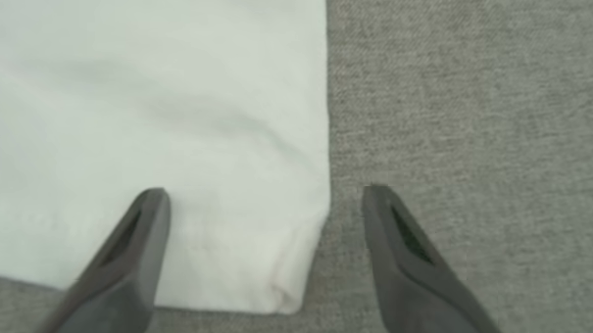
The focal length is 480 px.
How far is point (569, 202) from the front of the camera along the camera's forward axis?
0.385 ft

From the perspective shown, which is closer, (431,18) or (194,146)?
(194,146)

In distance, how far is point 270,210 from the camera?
10.5 cm

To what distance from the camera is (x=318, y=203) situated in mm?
106

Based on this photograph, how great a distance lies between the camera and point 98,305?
7.3cm

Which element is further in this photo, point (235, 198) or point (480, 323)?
point (235, 198)

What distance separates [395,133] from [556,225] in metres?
0.04

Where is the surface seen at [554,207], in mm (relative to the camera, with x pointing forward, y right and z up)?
(117, 59, -9)

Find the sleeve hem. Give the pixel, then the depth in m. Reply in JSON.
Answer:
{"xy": [297, 271], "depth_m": 0.101}

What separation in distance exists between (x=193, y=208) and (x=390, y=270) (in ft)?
0.14

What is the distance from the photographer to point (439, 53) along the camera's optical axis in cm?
12.4

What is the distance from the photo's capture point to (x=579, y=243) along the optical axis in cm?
11.5

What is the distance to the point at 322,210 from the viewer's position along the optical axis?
106 millimetres

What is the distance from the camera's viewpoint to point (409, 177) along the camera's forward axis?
0.11 meters

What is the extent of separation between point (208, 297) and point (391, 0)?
0.09 m

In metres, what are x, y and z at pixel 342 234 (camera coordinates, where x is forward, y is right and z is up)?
(0.108, 0.010, -0.015)

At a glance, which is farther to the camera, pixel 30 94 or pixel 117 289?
pixel 30 94
